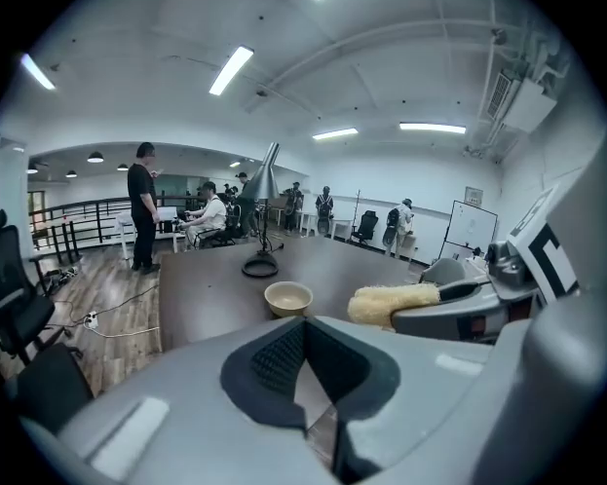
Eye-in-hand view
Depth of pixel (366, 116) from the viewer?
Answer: roughly 255 cm
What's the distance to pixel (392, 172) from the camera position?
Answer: roughly 319 cm
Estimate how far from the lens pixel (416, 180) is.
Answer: roughly 284 cm
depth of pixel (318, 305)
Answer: roughly 38 cm
